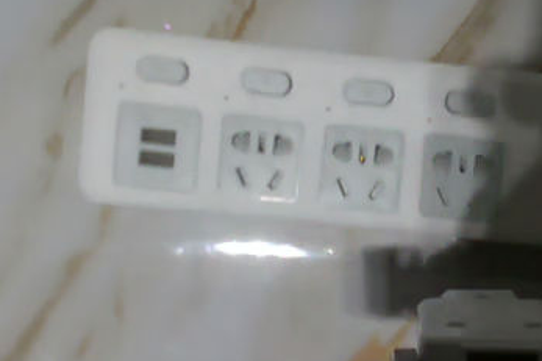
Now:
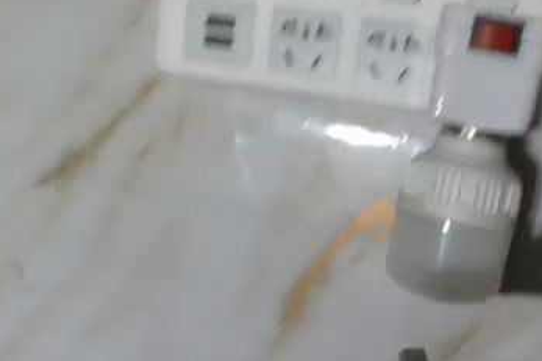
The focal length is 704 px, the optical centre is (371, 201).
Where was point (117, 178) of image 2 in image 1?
out of view
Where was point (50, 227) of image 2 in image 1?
out of view
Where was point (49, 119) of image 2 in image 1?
out of view
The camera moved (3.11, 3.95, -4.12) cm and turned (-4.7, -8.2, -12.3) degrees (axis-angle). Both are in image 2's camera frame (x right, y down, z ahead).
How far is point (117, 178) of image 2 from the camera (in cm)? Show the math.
In image 1: out of view, so can't triangulate
Depth by eye ≈ 38.8 cm
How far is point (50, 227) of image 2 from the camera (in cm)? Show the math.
In image 1: out of view, so can't triangulate
Depth by eye ≈ 39.8 cm
